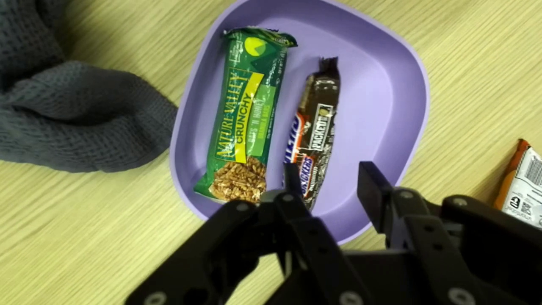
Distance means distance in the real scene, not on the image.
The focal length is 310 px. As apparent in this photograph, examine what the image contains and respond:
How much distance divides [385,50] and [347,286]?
0.22m

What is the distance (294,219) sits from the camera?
107mm

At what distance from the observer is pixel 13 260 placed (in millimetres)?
256

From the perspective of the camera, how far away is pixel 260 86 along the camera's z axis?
0.717 ft

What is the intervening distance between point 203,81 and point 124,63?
0.06 meters

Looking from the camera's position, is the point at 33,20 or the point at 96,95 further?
the point at 96,95

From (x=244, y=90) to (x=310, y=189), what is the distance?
97mm

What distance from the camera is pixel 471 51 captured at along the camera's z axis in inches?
10.97

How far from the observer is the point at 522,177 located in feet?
0.97

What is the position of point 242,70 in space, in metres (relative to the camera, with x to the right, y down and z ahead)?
(-0.021, -0.057, 0.215)

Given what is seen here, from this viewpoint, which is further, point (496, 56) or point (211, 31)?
point (496, 56)

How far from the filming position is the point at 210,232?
10.5cm

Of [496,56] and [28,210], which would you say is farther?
[496,56]

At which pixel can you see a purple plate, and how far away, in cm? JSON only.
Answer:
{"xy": [368, 105], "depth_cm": 27.2}

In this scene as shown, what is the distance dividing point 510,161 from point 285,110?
0.797 feet

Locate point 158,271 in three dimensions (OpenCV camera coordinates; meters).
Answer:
(-0.033, 0.034, 0.089)

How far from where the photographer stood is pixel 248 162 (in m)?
0.23

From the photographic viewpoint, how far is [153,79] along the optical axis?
236mm
